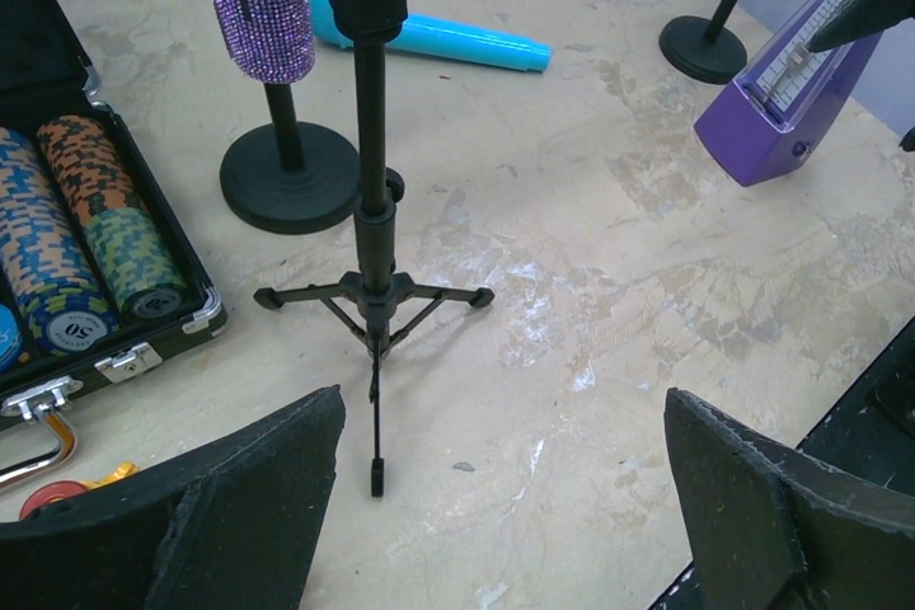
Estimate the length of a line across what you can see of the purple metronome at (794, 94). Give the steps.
Physical size ≈ 10.3 cm
Endpoints: (753, 59), (830, 126)
Size in the image = sqrt((830 - 753)^2 + (126 - 59)^2) = 102 px
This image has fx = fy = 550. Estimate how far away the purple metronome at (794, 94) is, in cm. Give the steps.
Depth = focal length * physical size / size in the image = 550 * 10.3 / 102 = 55.5 cm
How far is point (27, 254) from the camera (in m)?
0.319
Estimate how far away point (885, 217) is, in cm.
58.5
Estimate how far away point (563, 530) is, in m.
0.355
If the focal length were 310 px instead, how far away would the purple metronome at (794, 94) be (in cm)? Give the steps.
Depth = focal length * physical size / size in the image = 310 * 10.3 / 102 = 31.3 cm
